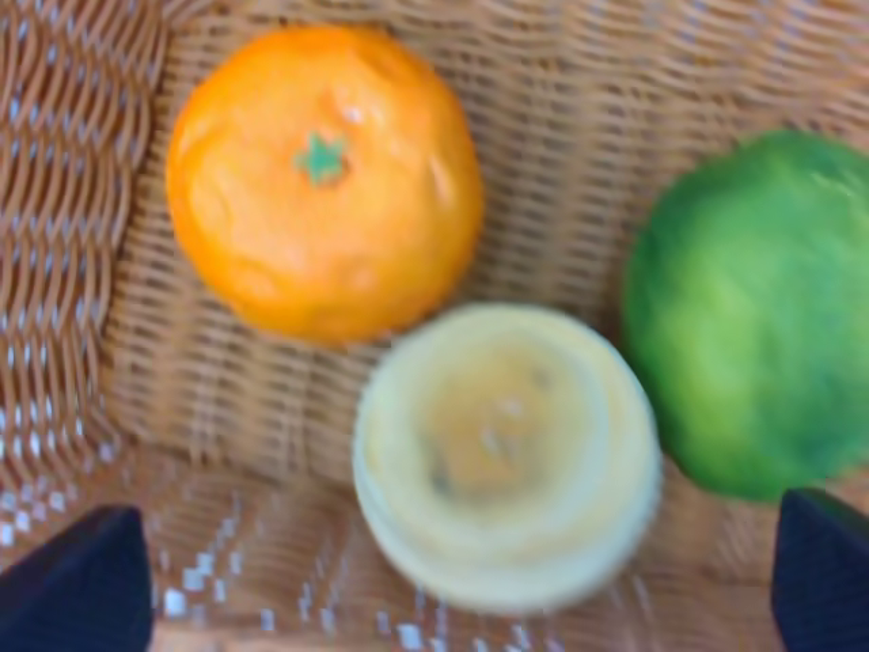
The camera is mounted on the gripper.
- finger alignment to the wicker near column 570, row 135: 3.4 cm right, then 3.8 cm up
